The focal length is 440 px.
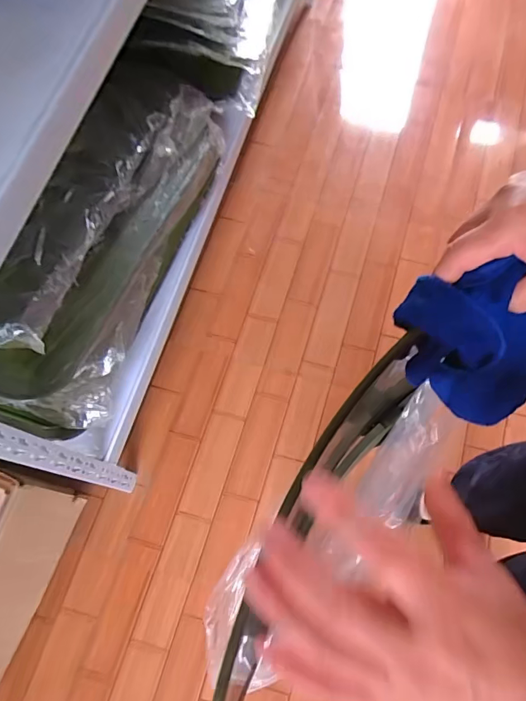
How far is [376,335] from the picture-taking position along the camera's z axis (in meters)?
1.286

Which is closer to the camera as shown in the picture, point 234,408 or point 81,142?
point 81,142

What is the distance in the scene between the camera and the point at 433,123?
1.665 meters

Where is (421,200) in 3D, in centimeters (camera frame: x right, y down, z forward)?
(55.2, -50.6, 153.0)

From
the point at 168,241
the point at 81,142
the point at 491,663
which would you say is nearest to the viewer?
the point at 491,663

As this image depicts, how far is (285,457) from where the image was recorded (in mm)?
1194

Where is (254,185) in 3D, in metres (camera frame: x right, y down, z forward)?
(-0.016, -0.552, 1.596)

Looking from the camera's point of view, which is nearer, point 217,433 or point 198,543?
point 198,543

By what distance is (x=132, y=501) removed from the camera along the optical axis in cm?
112.3

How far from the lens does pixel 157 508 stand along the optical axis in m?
1.119

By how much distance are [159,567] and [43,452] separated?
467 mm

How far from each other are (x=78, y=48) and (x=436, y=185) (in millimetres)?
1153

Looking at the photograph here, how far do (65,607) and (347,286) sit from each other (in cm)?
115.3

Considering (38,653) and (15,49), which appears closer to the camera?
(15,49)

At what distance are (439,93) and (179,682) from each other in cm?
207.7

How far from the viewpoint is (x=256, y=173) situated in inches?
63.31

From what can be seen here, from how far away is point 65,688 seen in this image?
103.4 centimetres

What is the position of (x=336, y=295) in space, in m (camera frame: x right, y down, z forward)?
(0.233, -0.160, 1.356)

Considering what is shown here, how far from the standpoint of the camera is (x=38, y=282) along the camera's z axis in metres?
0.813

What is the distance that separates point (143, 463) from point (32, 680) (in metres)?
0.564

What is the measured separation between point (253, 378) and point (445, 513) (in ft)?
3.563

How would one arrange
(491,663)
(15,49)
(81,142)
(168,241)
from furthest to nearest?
(168,241), (81,142), (15,49), (491,663)

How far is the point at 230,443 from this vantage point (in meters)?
1.215
